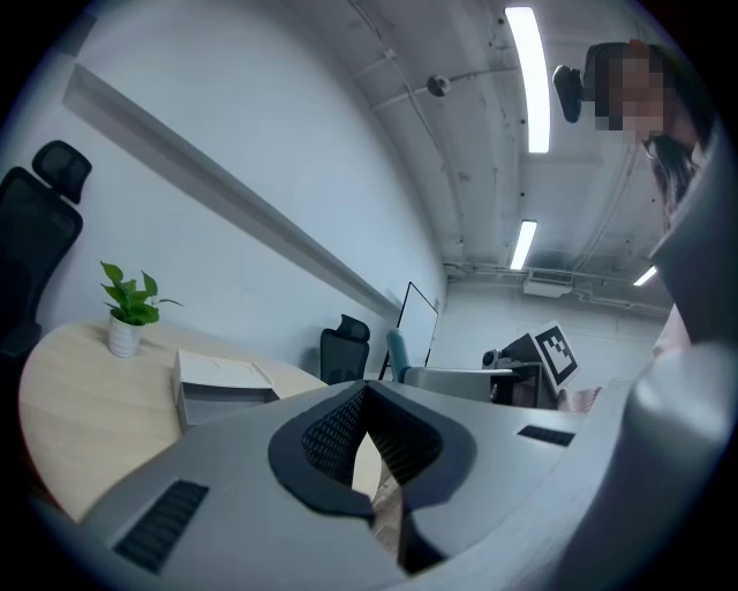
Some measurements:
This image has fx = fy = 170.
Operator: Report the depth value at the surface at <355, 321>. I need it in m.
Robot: It's roughly 1.417 meters from the lens.
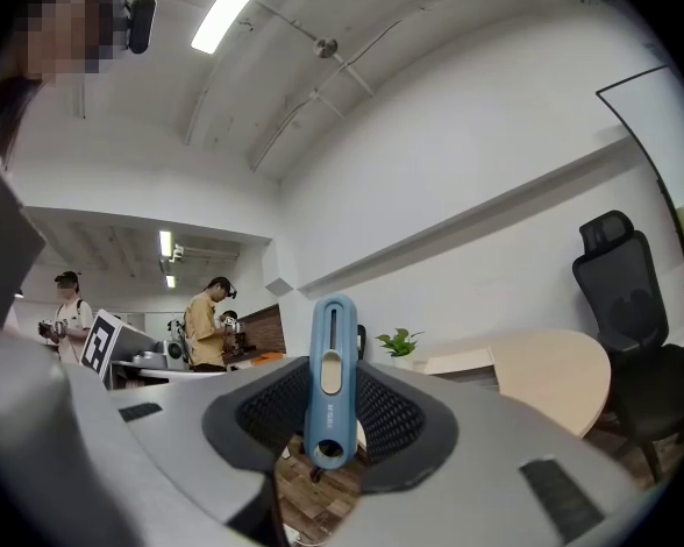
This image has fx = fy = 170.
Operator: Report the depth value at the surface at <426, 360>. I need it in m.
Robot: It's roughly 0.870 meters from the lens.
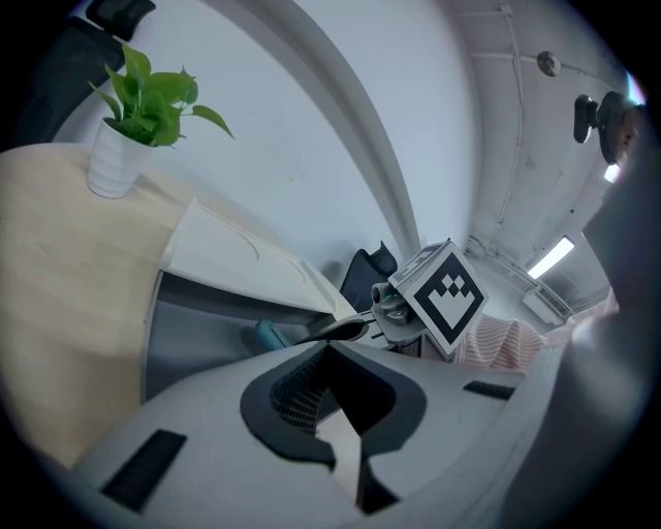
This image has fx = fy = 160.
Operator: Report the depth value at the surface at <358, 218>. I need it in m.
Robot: It's roughly 1.054 meters from the lens.
